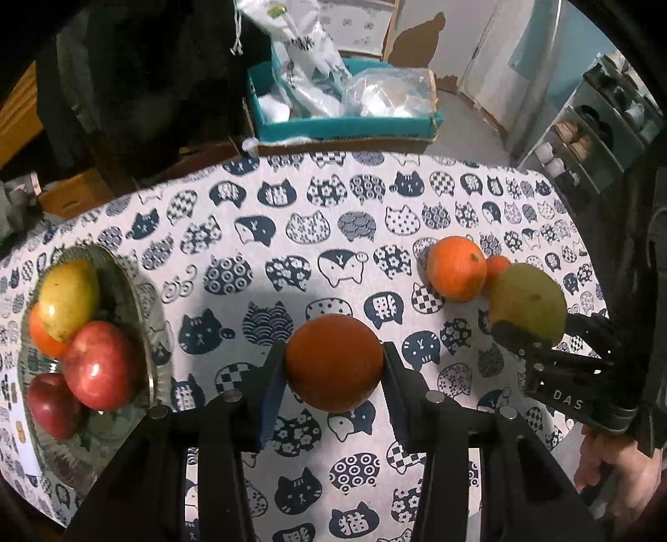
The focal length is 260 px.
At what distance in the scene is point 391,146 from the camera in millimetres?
432

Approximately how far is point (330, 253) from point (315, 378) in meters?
0.152

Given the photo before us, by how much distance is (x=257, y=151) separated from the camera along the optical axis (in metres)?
0.362

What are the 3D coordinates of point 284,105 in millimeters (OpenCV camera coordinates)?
(-86, -326, 387)

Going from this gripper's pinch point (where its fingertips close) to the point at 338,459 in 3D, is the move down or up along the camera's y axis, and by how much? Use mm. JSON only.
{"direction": "down", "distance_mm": 103}

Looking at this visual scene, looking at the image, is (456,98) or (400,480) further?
(456,98)

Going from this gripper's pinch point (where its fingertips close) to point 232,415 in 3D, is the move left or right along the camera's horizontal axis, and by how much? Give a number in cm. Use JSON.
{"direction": "left", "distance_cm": 3.0}

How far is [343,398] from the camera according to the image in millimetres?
94

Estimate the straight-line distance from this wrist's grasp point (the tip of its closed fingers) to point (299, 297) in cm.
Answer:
8.6

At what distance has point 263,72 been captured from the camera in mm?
381

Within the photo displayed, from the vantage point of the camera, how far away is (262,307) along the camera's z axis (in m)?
0.194

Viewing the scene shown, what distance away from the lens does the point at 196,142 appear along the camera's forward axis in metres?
0.581

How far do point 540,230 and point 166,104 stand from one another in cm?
72.3

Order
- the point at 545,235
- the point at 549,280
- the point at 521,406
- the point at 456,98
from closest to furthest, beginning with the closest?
the point at 549,280 < the point at 521,406 < the point at 545,235 < the point at 456,98

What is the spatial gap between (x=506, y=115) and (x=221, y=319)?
181.5 cm

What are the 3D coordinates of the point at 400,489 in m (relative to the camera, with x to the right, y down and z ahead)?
(0.056, 0.169, 0.151)

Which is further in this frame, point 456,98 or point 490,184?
point 456,98

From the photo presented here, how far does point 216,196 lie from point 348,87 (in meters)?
0.337

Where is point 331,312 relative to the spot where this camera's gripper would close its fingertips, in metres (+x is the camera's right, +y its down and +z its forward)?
(0.000, -0.009, 0.082)

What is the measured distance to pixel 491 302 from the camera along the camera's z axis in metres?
0.184

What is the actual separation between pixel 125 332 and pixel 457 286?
0.302m

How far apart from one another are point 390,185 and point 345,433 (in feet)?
0.827

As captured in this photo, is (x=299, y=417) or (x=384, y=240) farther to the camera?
(x=384, y=240)

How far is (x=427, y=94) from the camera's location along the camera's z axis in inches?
13.72

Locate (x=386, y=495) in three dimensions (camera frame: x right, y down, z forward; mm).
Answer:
(44, 172, 148)

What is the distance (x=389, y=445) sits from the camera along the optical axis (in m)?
0.175

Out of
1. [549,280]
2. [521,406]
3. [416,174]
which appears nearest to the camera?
[549,280]
